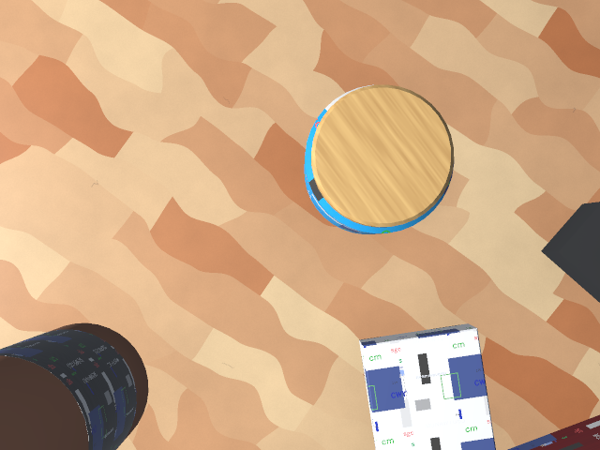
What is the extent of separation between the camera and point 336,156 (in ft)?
1.45

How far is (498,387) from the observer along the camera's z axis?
0.55 metres

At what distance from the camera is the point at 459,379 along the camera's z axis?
51.8 centimetres

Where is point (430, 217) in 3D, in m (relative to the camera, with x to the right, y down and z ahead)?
(0.088, -0.005, 0.550)

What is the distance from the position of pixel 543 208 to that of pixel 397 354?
0.14 m

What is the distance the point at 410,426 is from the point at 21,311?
0.27m

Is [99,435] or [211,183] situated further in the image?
[211,183]

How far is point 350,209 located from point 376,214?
0.047ft

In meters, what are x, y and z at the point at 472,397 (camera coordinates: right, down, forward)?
(0.110, 0.110, 0.518)

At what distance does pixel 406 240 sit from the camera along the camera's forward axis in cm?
55.0

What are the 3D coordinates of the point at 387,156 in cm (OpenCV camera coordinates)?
(4.8, -3.7, 44.2)

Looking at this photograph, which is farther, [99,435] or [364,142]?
[364,142]

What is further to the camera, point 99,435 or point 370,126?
point 370,126

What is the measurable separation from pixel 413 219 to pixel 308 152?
2.78 inches

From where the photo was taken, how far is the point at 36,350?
42.1 cm

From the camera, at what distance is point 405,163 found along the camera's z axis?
0.44 m

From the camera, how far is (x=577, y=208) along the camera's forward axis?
0.55 metres

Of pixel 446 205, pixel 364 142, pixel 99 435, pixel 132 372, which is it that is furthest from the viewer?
pixel 446 205

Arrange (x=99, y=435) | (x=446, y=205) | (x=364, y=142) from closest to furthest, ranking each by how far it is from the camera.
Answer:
(x=99, y=435)
(x=364, y=142)
(x=446, y=205)

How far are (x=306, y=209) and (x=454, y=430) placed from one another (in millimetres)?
173

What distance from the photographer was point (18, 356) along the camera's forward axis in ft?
1.30

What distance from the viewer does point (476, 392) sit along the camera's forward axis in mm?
518

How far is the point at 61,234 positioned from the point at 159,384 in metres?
0.12
